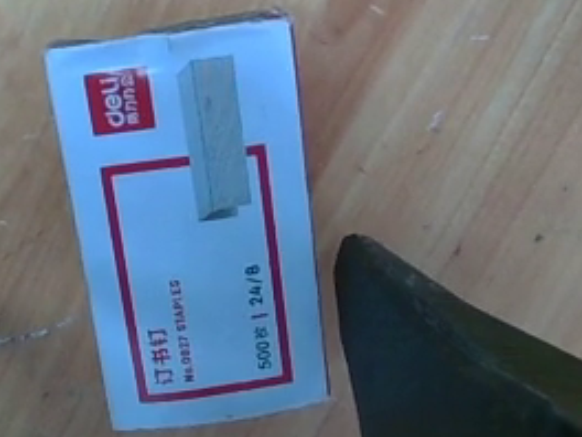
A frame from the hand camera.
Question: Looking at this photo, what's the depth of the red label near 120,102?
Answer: 13.1 cm

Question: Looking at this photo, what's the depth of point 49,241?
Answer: 15.0 cm

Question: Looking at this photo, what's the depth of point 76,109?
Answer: 13.0 cm

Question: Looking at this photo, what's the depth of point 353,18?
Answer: 14.5 cm

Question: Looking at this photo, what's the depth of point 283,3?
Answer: 14.2 cm

